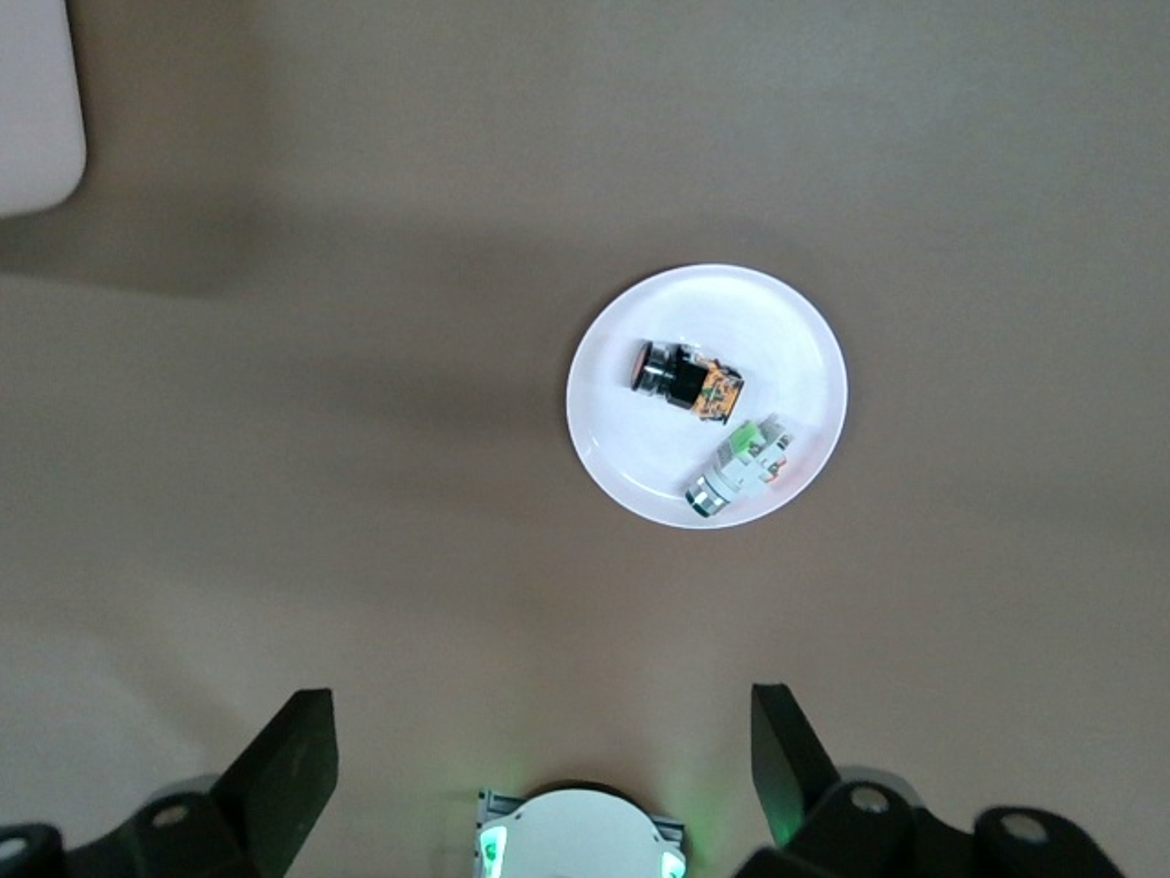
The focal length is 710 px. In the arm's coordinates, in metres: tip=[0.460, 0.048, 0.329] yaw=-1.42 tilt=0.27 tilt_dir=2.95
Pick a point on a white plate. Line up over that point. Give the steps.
White plate: pixel (644, 447)
Spot straight below the gripper: (614, 350)
Error right in the image ~ 0.021 m
Error up in the image ~ -0.070 m
Image right, in the arm's axes = (cos(yaw), sin(yaw)) = (cos(-1.42), sin(-1.42)) = (0.150, -0.989)
Image up, in the arm's axes = (-sin(yaw), cos(yaw)) = (0.989, 0.150)
Move = error right * image right + error up * image up = 0.021 * (0.150, -0.989) + (-0.070) * (0.989, 0.150) = (-0.066, -0.031) m
Goal = tip + move = (0.460, 0.048) + (-0.066, -0.031) = (0.394, 0.017) m
Length of the move = sqrt((-0.066)**2 + (-0.031)**2) = 0.073 m
Lined up before the move (within 0.02 m)? 0.073 >= 0.02, so no
